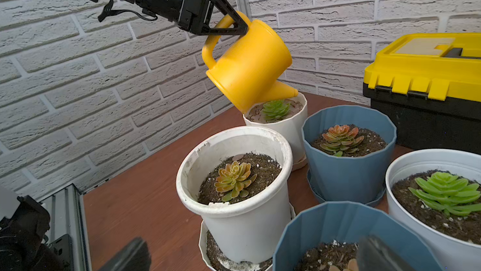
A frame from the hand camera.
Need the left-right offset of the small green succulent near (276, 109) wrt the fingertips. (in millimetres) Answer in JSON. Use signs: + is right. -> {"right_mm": 42}
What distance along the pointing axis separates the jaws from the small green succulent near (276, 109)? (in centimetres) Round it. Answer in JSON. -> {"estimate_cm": 36}
